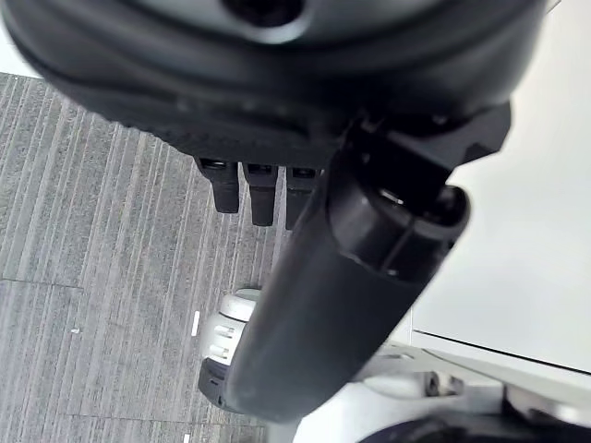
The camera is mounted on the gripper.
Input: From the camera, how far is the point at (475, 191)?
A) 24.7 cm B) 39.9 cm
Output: B
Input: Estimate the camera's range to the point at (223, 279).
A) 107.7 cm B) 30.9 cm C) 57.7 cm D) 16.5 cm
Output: C
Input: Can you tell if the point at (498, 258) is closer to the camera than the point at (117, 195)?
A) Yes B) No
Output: A
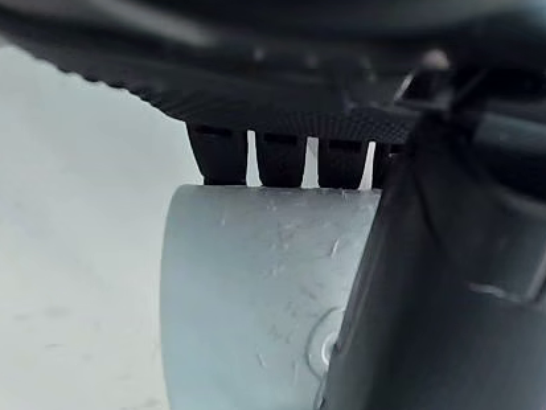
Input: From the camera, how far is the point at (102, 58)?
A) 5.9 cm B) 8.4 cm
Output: A
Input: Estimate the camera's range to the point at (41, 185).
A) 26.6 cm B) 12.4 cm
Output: A
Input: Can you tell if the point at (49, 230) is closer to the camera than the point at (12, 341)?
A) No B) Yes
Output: B
